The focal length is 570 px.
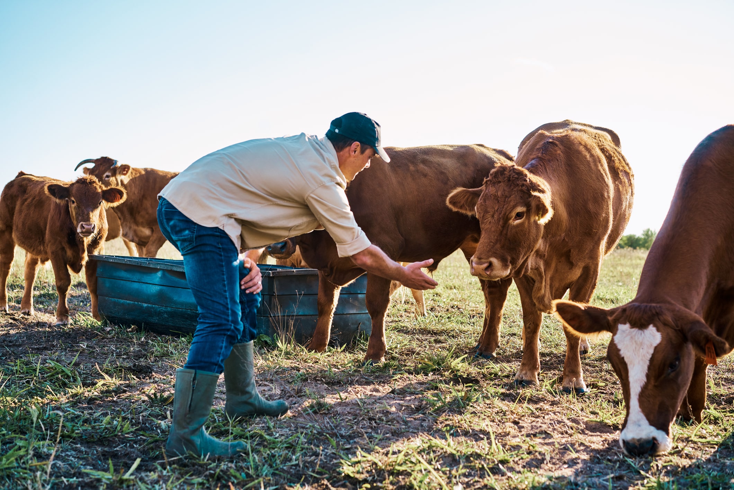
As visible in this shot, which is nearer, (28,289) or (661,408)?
(661,408)

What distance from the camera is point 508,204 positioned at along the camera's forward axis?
14.6ft

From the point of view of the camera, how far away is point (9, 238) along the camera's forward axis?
328 inches

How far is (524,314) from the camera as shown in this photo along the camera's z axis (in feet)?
17.0

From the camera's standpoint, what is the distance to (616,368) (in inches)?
127

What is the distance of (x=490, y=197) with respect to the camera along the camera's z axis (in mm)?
4566

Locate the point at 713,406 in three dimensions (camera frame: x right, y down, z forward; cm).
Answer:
(258, 120, 425)

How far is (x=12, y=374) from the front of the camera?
14.5 ft

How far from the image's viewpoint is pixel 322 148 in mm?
3281

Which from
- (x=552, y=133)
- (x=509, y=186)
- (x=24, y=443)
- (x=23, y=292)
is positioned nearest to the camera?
(x=24, y=443)

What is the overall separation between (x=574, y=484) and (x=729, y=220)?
7.33 feet

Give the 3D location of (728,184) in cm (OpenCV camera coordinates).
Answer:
(255, -43, 403)

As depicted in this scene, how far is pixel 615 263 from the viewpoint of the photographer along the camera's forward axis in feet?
57.2

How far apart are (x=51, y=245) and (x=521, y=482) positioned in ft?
21.1

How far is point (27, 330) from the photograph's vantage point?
6336 mm

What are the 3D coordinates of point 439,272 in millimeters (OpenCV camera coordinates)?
(1621, 612, 12695)

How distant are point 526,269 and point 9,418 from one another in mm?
3826

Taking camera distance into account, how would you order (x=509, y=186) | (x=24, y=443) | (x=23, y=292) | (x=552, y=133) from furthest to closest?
(x=23, y=292)
(x=552, y=133)
(x=509, y=186)
(x=24, y=443)

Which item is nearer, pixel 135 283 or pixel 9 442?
pixel 9 442

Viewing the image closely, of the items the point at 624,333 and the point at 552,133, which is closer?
the point at 624,333

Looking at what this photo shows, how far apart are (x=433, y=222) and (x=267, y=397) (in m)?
2.59

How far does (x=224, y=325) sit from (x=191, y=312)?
2.97m

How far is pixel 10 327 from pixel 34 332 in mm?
603
